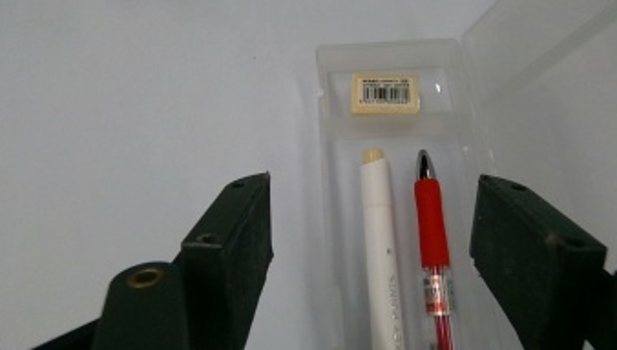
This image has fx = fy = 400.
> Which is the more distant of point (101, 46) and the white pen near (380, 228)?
Point (101, 46) is more distant.
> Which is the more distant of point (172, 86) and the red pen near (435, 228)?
Point (172, 86) is more distant.
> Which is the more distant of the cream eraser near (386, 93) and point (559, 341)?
The cream eraser near (386, 93) is more distant.
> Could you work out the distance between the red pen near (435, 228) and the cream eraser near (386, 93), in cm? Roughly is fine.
approx 7 cm
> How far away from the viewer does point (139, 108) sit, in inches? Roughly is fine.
It's roughly 8 in from the lens.
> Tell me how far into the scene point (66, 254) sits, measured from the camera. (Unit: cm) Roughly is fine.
Around 19 cm.
